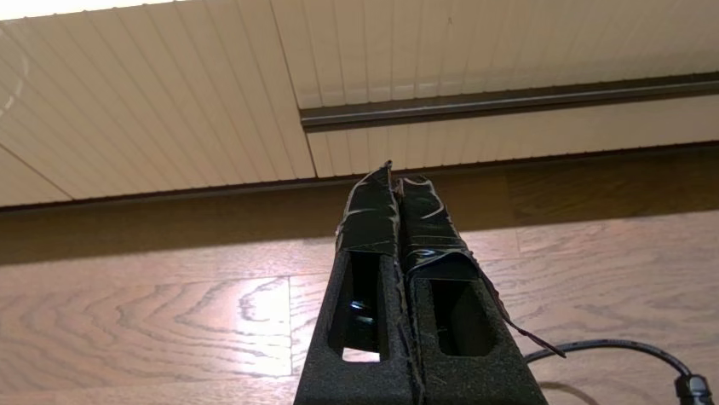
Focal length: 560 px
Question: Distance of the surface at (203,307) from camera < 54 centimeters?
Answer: No

